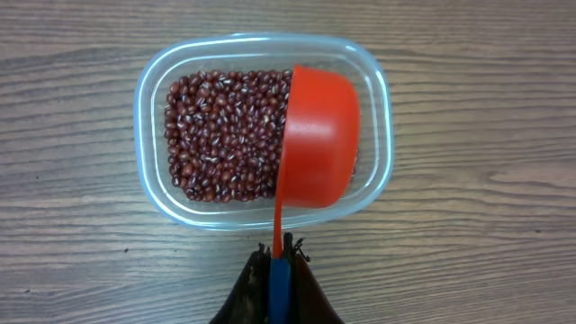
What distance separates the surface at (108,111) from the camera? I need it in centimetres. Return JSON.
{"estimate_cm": 23}
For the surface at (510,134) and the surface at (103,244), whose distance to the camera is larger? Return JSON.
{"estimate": "surface at (510,134)"}
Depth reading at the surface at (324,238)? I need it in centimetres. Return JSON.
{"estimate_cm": 26}
